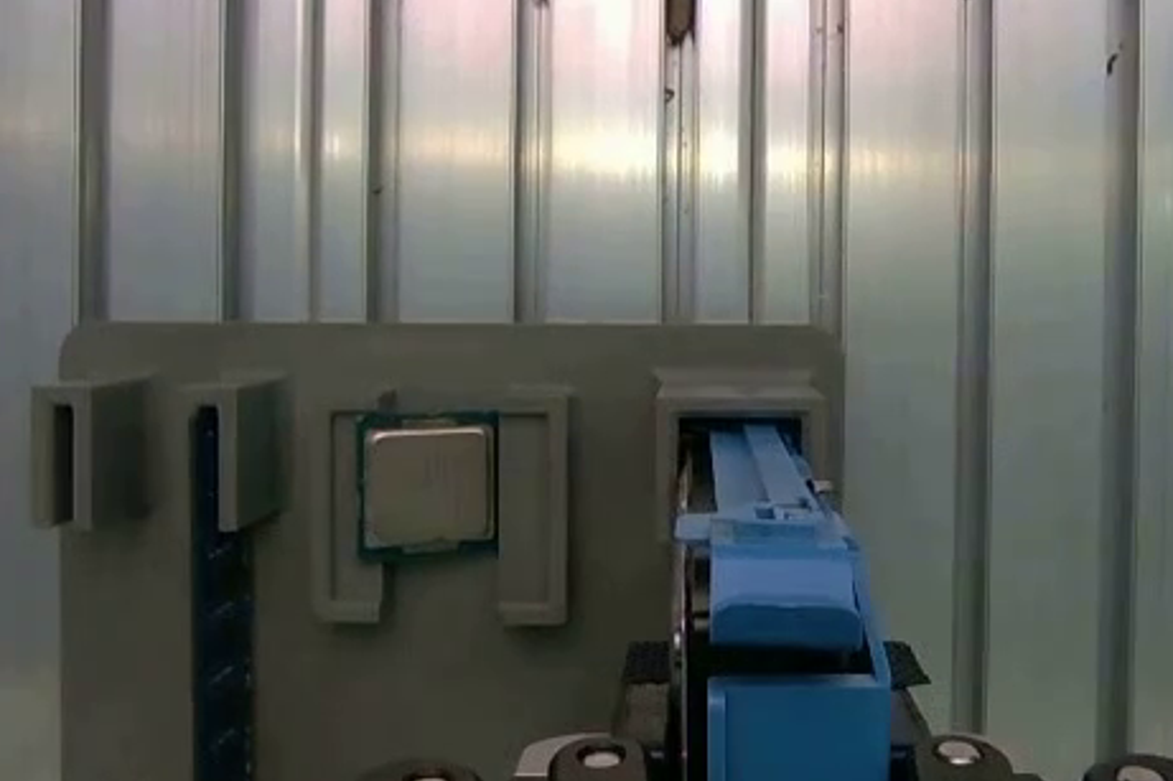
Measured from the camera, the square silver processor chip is 10.1 in away.
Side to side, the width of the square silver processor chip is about 1.3 in.
